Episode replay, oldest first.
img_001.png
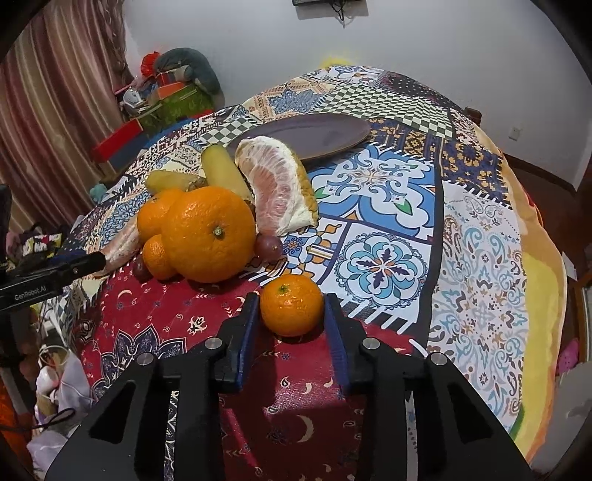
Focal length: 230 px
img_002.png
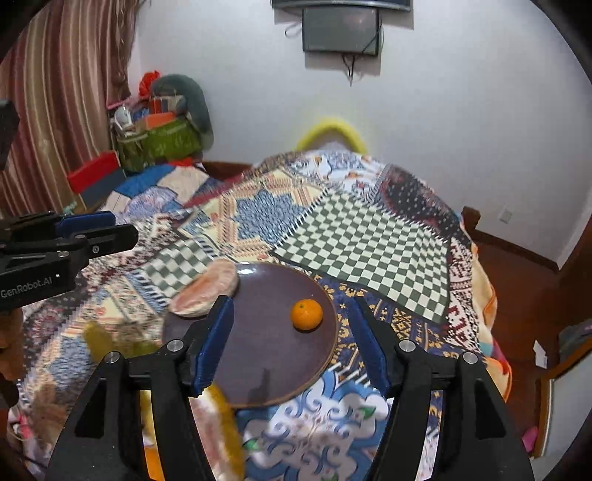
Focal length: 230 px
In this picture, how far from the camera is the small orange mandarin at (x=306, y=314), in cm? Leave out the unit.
22.5
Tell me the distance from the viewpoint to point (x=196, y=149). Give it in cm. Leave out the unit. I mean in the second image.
152.6
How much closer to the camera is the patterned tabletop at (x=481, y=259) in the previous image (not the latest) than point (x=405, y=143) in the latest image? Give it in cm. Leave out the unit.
92.5
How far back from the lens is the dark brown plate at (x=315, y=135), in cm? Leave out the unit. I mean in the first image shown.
29.3
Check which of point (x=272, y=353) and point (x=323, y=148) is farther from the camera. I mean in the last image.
point (x=323, y=148)
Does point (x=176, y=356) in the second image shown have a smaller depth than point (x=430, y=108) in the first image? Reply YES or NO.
YES.
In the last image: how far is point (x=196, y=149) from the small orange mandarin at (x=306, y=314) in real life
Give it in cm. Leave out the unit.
168.3
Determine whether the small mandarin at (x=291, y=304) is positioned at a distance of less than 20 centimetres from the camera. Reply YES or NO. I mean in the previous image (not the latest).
YES.
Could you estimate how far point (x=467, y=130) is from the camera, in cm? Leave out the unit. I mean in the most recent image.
83.4
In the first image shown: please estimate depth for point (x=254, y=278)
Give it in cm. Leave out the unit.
15.4
